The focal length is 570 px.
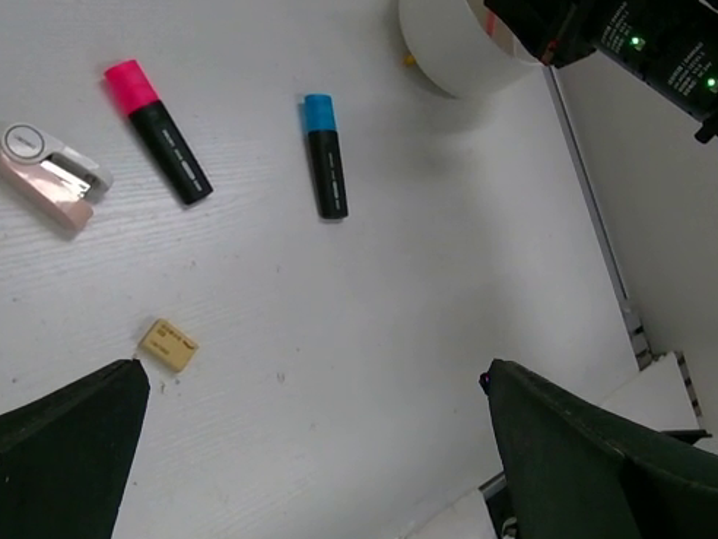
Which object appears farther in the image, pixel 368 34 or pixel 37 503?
pixel 368 34

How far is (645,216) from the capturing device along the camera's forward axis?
745 mm

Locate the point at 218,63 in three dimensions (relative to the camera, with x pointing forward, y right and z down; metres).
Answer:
(0.456, -0.111, -0.162)

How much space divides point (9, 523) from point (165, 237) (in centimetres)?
33.1

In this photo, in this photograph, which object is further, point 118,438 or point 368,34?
point 368,34

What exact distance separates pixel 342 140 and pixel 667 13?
0.837 feet

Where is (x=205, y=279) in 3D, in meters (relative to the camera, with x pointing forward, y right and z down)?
(0.409, -0.111, 0.008)

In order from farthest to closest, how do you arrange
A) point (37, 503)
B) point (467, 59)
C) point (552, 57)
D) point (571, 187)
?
point (571, 187), point (467, 59), point (552, 57), point (37, 503)

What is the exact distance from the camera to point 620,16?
40.5 cm

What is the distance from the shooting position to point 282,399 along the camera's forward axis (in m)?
0.422

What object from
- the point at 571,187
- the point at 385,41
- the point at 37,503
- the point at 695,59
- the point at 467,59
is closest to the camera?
the point at 37,503

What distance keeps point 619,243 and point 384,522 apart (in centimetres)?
51.8

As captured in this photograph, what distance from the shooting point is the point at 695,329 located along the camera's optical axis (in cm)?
73.3

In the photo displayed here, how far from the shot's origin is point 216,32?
462mm

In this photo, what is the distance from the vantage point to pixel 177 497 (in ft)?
1.186

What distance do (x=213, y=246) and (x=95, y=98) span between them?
0.419 feet

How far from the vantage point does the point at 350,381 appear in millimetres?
461

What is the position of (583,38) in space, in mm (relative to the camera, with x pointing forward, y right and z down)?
(433, 163, -168)

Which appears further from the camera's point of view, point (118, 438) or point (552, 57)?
point (552, 57)

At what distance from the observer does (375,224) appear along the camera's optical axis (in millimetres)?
513

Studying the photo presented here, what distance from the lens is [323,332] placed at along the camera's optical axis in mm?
457

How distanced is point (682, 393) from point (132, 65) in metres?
0.738

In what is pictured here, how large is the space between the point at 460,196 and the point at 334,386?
24.6 centimetres
